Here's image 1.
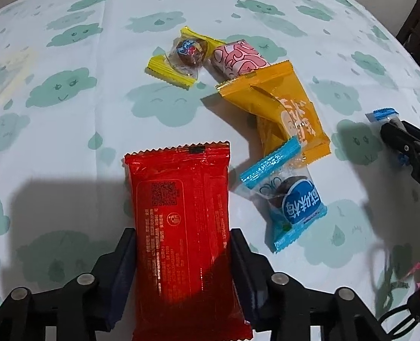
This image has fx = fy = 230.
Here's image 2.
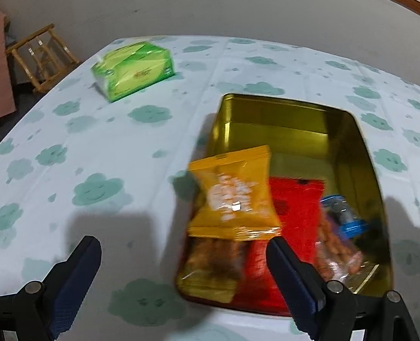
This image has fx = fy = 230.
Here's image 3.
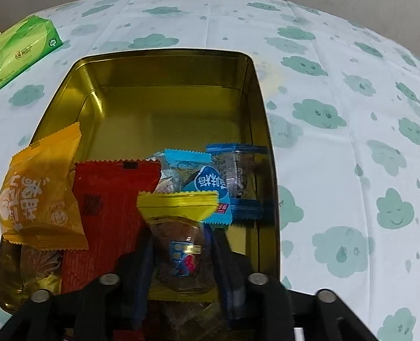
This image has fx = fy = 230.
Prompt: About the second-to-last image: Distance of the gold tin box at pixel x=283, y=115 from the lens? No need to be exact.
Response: about 290 mm

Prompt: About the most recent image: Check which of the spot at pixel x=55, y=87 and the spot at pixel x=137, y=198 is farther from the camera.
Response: the spot at pixel x=55, y=87

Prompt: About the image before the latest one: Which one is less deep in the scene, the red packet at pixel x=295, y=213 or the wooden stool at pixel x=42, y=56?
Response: the red packet

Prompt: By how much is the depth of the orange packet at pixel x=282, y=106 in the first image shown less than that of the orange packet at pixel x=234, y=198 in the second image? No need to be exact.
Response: 23 mm

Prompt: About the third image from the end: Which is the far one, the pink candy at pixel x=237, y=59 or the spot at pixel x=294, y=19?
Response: the spot at pixel x=294, y=19

